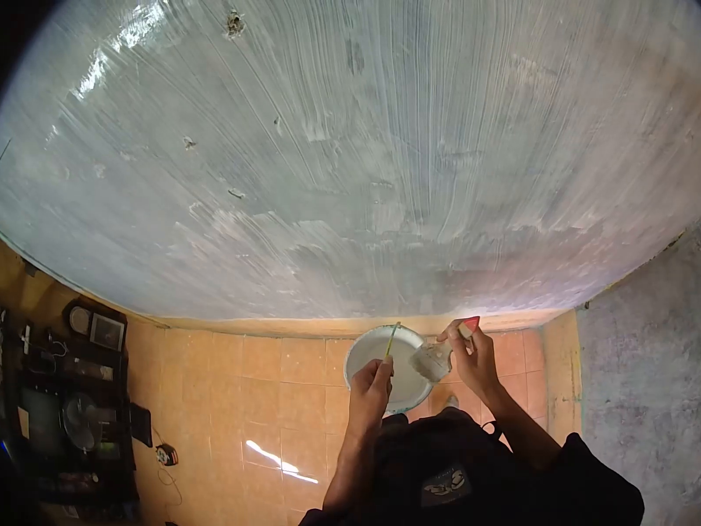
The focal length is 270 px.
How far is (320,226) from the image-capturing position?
504 mm

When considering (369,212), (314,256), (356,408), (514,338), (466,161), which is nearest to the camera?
(466,161)

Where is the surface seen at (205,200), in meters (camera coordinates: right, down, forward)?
(-0.262, -0.112, 0.424)

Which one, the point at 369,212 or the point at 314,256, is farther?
the point at 314,256

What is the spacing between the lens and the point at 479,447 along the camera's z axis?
1.375ft

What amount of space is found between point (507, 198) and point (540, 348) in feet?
4.572

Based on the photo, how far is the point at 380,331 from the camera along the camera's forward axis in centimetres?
54.5

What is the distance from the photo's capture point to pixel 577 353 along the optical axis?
36.40 inches

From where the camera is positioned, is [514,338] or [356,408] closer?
[356,408]

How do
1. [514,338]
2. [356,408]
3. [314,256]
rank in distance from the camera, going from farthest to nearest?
1. [514,338]
2. [314,256]
3. [356,408]

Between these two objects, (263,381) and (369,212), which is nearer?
(369,212)

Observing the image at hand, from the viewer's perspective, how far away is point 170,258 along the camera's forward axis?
2.194 feet

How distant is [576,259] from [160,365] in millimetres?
2581

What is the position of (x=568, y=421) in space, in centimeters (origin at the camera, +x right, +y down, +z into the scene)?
(113.9, 85.2, 89.2)

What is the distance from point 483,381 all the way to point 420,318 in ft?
2.427

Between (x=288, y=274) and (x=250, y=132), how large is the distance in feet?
1.519

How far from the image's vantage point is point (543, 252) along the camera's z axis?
0.540m

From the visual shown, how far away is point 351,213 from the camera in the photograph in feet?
1.517

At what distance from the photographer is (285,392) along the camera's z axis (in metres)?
1.445

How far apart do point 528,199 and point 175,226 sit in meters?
0.698

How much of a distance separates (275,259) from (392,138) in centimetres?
42.9

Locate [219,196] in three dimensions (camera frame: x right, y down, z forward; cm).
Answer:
(-22.9, -11.4, 41.7)

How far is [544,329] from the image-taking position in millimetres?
1274
